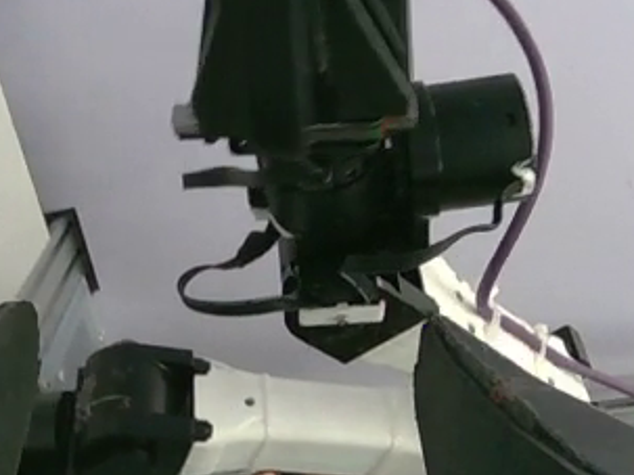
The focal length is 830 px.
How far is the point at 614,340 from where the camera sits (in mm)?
891

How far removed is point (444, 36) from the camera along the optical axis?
753mm

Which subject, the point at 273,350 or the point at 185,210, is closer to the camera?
the point at 185,210

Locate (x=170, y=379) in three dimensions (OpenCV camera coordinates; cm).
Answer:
(-9.2, 8.9, 51.1)

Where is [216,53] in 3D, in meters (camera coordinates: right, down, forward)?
(-0.029, -0.053, 0.238)

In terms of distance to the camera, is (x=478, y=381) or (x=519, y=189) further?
(x=519, y=189)

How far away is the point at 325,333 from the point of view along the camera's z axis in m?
0.407

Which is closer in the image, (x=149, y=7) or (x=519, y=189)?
(x=519, y=189)

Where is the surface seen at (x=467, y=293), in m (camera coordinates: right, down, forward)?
(0.082, 0.031, 0.461)

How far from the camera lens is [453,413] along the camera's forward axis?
0.405 feet

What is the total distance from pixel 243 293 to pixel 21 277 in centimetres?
25.4

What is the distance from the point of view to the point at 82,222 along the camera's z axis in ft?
2.636

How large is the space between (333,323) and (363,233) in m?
0.052

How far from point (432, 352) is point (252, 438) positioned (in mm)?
396

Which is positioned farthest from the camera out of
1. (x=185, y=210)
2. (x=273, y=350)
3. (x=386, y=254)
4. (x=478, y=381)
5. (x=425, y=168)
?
(x=273, y=350)

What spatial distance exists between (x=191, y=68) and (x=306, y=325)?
0.414 metres

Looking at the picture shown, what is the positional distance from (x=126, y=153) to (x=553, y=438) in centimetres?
72.3

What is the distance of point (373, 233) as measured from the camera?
372 mm

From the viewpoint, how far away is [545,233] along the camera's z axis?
839mm

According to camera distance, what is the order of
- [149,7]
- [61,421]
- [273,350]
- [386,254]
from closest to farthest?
[386,254], [61,421], [149,7], [273,350]

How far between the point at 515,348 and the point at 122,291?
48.5 cm

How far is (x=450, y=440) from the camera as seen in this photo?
0.409 feet

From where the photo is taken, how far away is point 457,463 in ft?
0.394
